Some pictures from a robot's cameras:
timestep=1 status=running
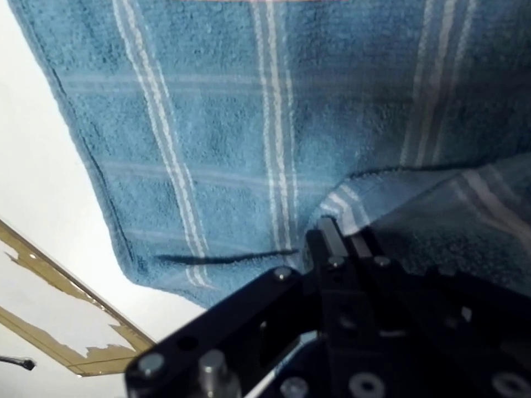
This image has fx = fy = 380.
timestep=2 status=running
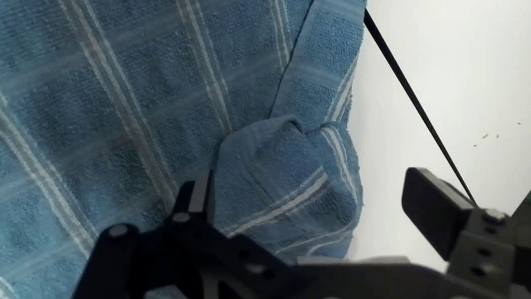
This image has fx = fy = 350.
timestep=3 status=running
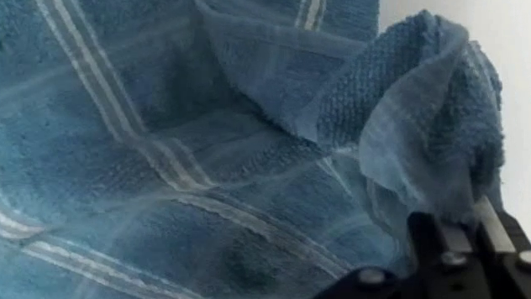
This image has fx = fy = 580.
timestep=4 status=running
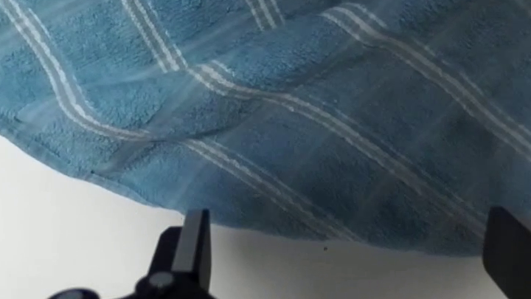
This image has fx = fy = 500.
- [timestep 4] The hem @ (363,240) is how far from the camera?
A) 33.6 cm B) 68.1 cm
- A
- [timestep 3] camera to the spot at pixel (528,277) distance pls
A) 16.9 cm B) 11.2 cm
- B
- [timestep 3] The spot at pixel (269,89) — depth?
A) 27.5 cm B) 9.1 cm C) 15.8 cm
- A
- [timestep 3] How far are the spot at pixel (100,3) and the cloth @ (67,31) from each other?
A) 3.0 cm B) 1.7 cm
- B
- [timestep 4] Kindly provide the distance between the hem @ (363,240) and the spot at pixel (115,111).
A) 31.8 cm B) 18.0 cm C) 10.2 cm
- B
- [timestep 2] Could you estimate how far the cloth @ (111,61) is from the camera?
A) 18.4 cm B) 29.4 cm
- A
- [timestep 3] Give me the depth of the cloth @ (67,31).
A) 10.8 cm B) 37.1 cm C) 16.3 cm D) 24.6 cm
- D
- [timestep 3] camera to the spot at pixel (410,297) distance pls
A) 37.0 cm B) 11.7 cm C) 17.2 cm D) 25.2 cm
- B
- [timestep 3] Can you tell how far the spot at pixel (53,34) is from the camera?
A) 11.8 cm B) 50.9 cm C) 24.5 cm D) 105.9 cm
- C
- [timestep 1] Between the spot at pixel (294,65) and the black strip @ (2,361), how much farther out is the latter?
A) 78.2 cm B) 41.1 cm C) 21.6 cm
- B
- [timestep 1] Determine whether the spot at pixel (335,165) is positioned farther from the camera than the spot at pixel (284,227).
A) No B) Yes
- A
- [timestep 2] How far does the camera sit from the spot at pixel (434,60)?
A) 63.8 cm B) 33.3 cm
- B
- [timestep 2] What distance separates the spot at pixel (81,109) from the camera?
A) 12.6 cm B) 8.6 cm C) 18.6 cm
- C
